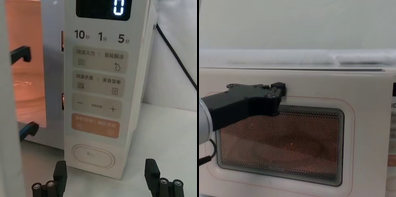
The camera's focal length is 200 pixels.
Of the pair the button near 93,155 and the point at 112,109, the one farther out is the button near 93,155.
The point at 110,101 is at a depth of twenty-one centimetres.
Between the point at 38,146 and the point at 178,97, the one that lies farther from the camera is the point at 178,97.
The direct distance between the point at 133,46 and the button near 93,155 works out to fourteen centimetres.
